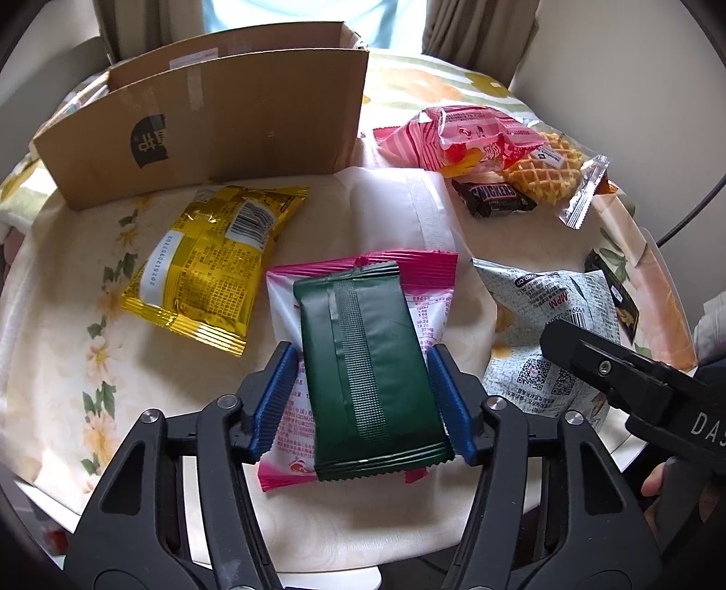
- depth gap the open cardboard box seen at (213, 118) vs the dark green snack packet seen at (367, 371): 0.046m
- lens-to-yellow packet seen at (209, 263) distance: 0.133m
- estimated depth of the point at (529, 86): 0.961m
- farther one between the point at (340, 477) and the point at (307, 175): The point at (307, 175)
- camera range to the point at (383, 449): 0.088m
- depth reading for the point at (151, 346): 0.134m
